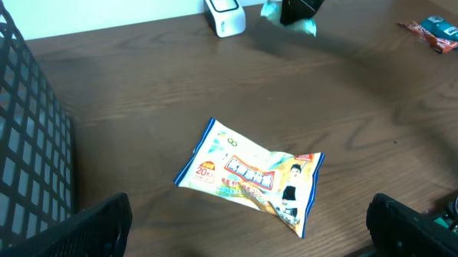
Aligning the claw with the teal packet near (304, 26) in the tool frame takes 10.6 cm right and 2.2 cm up.
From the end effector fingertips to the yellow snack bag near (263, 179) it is 32.6 cm.
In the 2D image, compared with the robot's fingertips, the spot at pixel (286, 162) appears higher.
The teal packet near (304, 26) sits 47.1 cm from the camera.
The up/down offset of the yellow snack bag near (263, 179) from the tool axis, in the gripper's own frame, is 19.9 cm down.
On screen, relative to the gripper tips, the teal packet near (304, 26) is higher.
